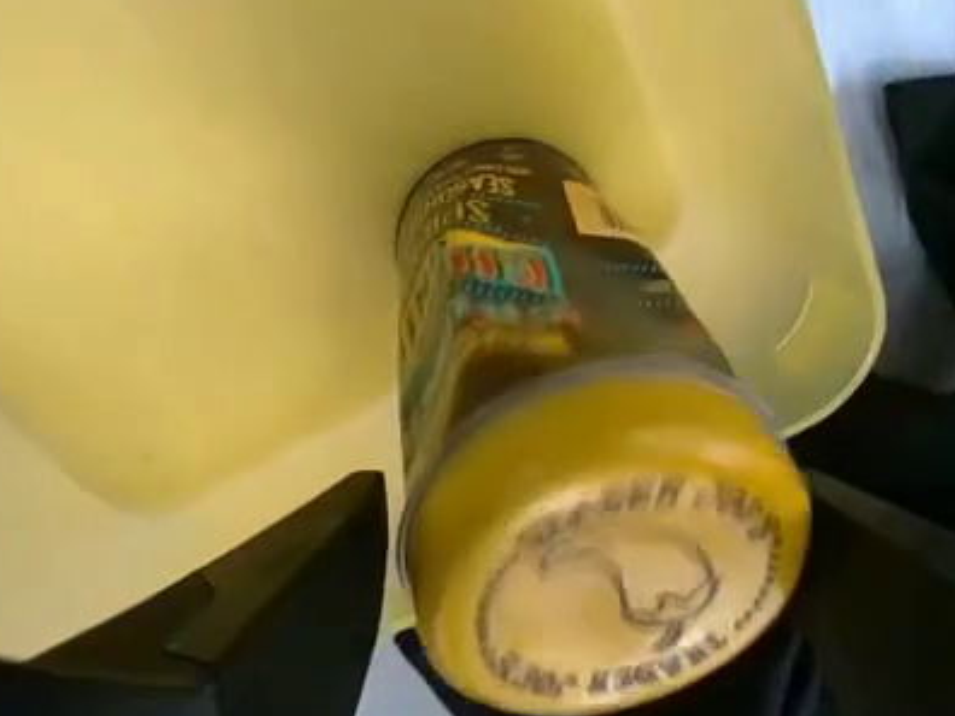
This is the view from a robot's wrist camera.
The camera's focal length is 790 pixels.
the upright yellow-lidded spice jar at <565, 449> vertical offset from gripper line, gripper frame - up 2 cm
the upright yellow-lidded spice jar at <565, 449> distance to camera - 8 cm
